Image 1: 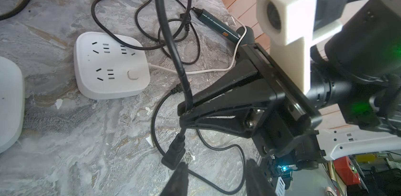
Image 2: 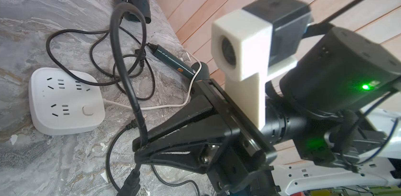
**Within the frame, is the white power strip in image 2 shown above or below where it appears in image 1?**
below

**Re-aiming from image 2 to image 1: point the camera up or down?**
down

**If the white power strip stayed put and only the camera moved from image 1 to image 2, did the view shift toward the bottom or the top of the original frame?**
the top

